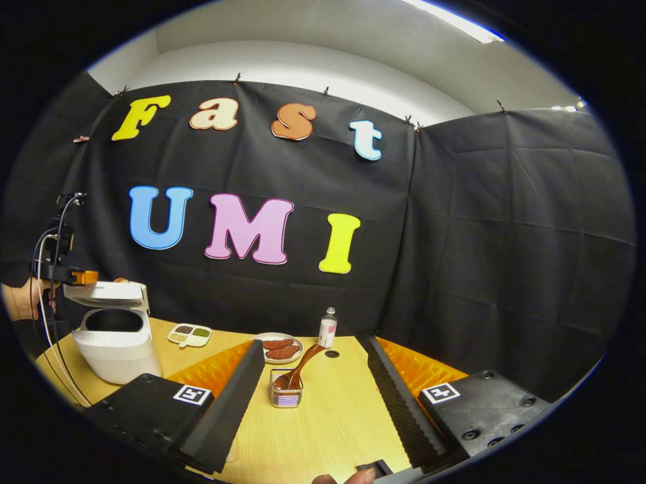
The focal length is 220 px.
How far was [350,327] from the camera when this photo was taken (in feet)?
3.37

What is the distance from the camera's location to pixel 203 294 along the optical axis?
801 mm

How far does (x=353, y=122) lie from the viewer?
1.00 meters

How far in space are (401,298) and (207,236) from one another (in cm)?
97.8

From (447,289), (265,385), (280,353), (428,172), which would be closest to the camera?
(265,385)

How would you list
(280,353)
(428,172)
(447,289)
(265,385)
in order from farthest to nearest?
(428,172), (447,289), (280,353), (265,385)

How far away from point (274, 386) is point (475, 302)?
2.691ft

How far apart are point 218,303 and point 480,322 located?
111.6 cm

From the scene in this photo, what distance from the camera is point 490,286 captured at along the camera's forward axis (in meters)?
0.67

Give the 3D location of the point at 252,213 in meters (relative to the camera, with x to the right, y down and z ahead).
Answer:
(-0.290, -0.134, 0.849)

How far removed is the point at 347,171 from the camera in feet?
3.24

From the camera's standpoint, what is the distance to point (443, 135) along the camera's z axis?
0.99 metres

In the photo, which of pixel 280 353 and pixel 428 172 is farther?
pixel 428 172

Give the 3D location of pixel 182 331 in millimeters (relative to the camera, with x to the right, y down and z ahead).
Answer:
(-529, 379, 621)

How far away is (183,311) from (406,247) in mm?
1146

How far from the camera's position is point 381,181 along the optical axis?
1.06m

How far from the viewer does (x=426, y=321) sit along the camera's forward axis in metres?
0.88

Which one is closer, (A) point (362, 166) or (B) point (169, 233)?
(B) point (169, 233)

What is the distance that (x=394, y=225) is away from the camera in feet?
3.56

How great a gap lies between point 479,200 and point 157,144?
1.49m

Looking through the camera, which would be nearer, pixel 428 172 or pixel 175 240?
pixel 175 240

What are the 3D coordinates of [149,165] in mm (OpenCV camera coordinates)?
(-756, -389, 658)

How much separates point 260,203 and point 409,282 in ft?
2.75
